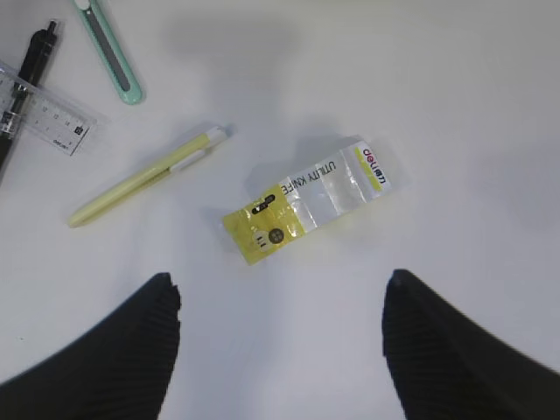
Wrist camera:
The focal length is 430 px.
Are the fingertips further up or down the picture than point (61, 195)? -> Down.
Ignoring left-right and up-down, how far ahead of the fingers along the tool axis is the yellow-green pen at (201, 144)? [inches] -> About 7.6 inches.
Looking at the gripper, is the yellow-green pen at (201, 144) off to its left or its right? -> Left.
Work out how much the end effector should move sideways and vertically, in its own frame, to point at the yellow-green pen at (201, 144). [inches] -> Left 2.0 inches; down 0.8 inches.
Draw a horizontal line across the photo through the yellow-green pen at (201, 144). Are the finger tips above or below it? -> Below.
